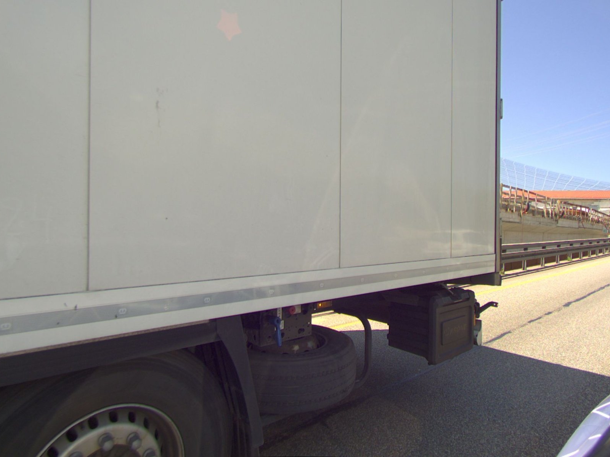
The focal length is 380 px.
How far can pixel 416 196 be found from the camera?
2526mm

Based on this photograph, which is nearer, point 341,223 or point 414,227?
point 341,223

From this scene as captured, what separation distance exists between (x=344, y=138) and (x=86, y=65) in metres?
1.07

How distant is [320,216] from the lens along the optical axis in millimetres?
1699

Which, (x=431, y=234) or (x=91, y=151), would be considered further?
(x=431, y=234)

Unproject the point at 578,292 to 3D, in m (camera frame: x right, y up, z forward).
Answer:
(6.32, -1.43, 8.80)

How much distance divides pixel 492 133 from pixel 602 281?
10149 millimetres

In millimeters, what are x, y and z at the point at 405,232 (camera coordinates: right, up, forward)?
(661, -24, 2479)

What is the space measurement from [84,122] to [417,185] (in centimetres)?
199

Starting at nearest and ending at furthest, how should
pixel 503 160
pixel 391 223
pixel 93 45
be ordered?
pixel 93 45, pixel 391 223, pixel 503 160

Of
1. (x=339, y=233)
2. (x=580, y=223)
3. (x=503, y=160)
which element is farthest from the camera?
(x=580, y=223)

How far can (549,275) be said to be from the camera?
468 inches

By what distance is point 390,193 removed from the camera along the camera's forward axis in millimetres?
2367

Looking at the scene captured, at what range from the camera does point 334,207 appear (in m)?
1.78

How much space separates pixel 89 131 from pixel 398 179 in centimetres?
178

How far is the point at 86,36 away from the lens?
3.74 feet

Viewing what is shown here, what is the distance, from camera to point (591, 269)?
13.8 metres

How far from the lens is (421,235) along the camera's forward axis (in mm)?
2598

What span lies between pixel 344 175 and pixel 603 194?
90.8 meters

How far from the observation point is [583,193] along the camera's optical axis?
75.8 m

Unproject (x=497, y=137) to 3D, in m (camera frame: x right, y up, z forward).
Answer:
(1.70, 0.78, 3.35)

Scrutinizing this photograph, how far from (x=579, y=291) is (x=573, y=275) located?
3307 mm

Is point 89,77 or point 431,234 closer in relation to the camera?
point 89,77
